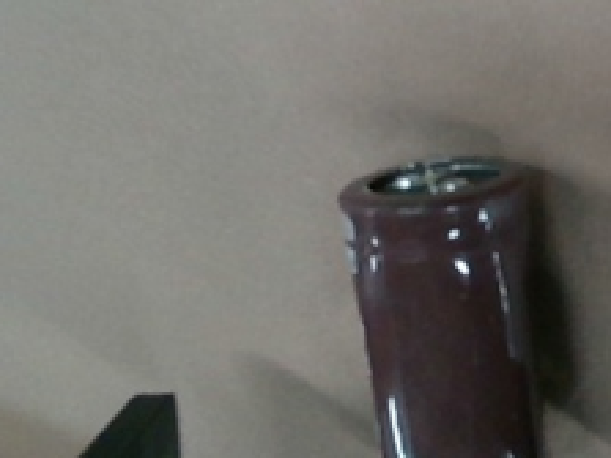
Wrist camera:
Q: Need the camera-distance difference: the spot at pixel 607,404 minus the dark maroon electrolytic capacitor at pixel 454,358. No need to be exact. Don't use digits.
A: One inch.
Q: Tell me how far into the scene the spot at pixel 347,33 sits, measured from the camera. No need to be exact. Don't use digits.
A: Six inches.
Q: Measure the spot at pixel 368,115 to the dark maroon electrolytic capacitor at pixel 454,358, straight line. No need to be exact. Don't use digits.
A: Two inches.
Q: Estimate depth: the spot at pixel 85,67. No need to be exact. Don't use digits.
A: Seven inches.
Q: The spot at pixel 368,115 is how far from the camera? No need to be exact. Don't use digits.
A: Six inches.
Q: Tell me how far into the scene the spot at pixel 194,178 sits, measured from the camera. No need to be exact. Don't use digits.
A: Seven inches.
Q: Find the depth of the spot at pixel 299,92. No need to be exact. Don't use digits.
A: Six inches.
